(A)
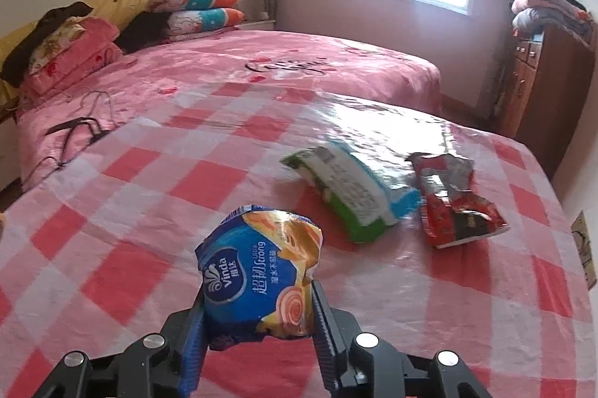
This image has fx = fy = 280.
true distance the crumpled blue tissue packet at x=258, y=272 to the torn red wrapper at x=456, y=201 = 18.3 cm
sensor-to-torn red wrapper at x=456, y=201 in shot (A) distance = 18.5 cm
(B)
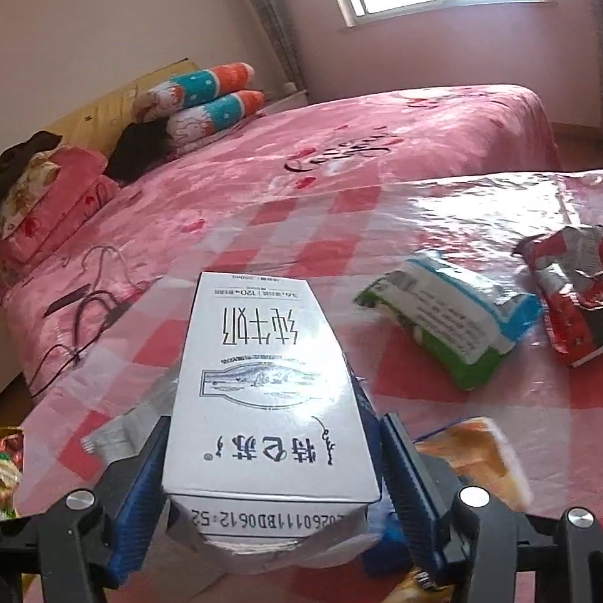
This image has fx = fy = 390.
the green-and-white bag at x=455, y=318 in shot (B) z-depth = 19.5 cm
